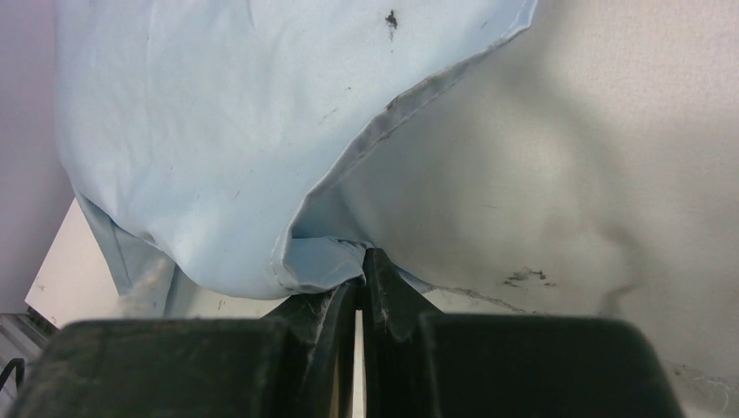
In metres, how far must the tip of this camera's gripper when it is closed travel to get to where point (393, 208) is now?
0.059

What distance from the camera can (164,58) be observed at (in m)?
0.196

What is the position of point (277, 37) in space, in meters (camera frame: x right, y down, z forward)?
(-0.037, -0.071, 0.156)

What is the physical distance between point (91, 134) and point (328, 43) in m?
0.181

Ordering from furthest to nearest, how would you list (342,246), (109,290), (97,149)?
1. (109,290)
2. (97,149)
3. (342,246)

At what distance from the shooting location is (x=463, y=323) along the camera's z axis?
3.3 centimetres

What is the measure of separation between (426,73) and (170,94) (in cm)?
13.7

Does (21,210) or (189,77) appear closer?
(189,77)

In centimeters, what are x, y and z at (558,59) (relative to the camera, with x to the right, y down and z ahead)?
(8.0, -6.2, 15.6)

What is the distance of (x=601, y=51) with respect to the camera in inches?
5.95

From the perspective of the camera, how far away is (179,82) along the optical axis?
0.620 feet

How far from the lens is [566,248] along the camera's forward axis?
18.2cm

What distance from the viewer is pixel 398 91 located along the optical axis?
0.132 metres

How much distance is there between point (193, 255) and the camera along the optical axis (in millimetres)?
167

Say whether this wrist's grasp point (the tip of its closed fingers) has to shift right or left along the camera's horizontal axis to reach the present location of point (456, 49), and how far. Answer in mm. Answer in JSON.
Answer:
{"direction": "right", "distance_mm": 34}

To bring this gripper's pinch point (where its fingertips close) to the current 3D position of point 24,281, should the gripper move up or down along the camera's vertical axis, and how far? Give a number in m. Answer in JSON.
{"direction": "down", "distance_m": 0.089}

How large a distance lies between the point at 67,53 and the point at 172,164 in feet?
0.478

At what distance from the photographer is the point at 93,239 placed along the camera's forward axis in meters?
0.497

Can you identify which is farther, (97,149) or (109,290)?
(109,290)

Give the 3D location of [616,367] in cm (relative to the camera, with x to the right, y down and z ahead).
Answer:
(2.1, 1.3, 3.1)

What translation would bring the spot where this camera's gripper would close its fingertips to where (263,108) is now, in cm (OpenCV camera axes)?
(-4.0, -6.0, 0.8)

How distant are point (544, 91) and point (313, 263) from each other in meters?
0.123

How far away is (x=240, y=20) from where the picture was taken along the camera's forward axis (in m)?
0.164

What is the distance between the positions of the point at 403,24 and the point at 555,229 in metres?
0.118

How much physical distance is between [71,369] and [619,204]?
0.189m

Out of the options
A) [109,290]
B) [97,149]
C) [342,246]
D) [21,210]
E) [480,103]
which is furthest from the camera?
[21,210]

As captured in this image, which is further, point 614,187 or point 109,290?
point 109,290
